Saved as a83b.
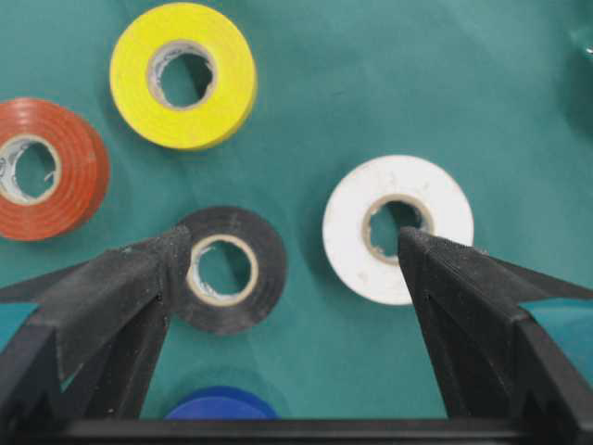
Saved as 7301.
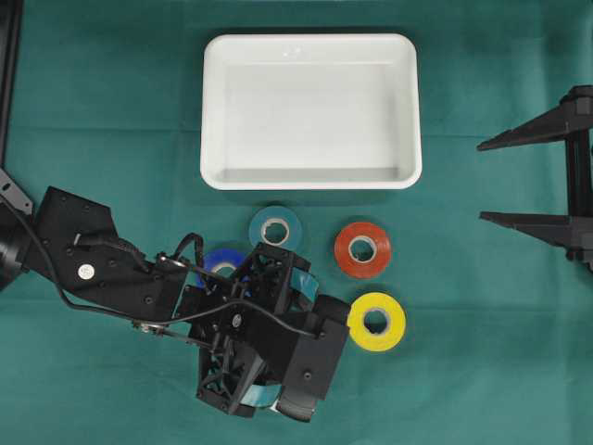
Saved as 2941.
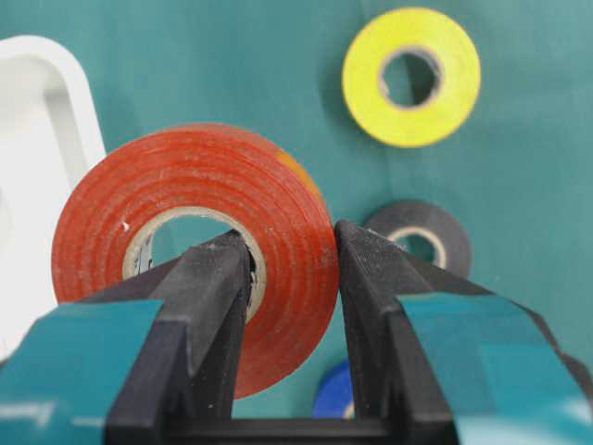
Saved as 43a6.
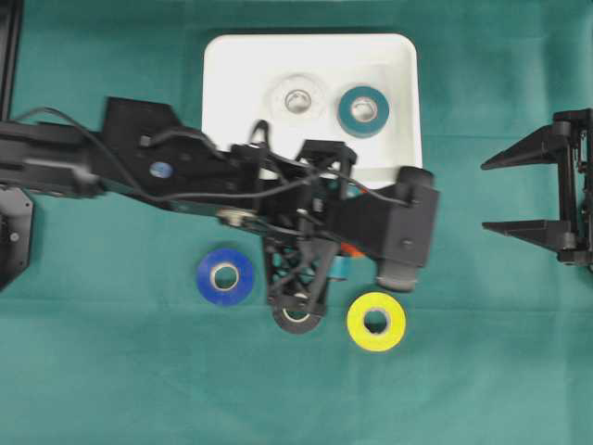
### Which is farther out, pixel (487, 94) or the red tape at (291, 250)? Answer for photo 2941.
pixel (487, 94)

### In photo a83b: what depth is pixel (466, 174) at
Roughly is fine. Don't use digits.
three hundred fifteen millimetres

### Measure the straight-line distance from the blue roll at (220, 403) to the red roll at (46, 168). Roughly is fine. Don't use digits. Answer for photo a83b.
one hundred fifty-nine millimetres

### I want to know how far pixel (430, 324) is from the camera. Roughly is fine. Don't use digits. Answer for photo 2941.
eighty-five millimetres

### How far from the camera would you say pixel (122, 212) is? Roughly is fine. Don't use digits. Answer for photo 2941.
one hundred thirty-seven millimetres

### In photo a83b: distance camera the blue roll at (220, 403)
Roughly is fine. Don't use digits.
three hundred six millimetres

